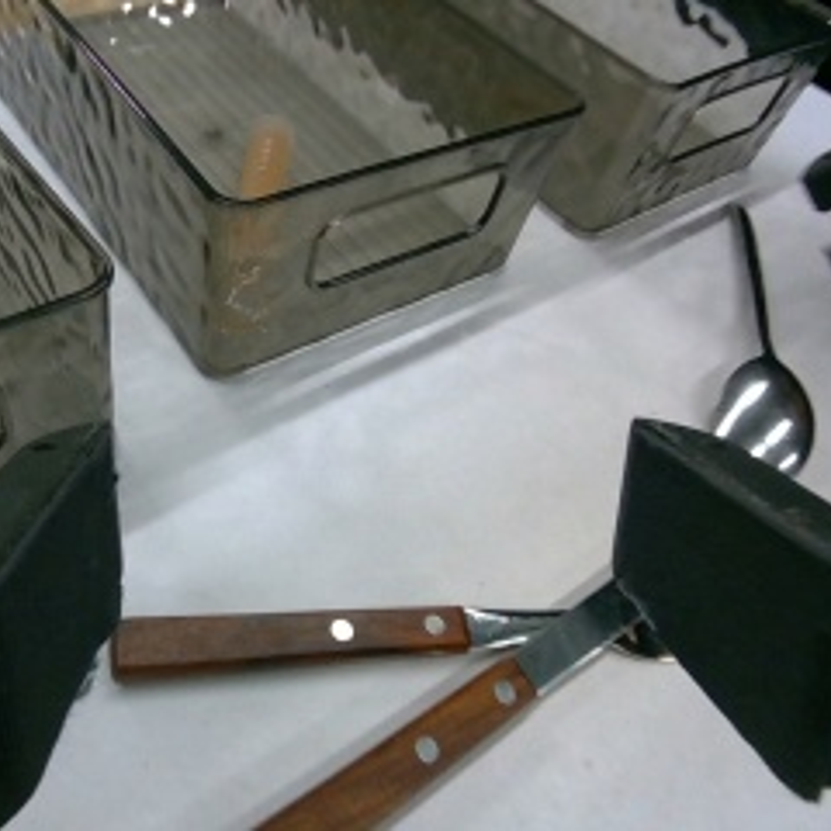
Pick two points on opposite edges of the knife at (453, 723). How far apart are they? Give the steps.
Real size ~ 1.5 cm
Endpoints: (439, 704), (473, 752)
Size in pixels = sqrt((473 - 439)**2 + (752 - 704)**2) = 59 px
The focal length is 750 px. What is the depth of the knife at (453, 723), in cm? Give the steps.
Distance from the camera = focal length * real size / size in pixels = 750 * 1.5 / 59 = 19.1 cm
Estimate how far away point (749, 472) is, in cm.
8.4
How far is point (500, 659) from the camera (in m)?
0.21
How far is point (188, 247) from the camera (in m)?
0.23
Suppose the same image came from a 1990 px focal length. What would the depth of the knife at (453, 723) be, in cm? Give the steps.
Distance from the camera = focal length * real size / size in pixels = 1990 * 1.5 / 59 = 50.6 cm
